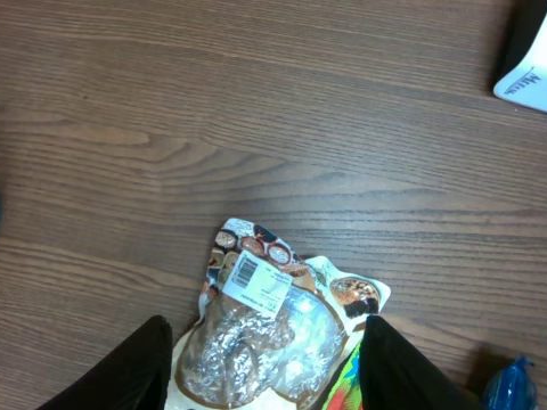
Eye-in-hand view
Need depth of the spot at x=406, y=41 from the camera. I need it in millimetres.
357 millimeters

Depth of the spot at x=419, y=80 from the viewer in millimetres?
354 millimeters

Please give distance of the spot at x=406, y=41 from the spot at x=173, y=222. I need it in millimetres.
280 millimeters

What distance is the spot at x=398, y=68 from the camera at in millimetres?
355 millimeters

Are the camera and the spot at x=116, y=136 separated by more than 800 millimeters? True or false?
false

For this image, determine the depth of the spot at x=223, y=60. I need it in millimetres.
354 millimeters

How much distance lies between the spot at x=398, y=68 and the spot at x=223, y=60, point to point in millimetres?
166 millimeters

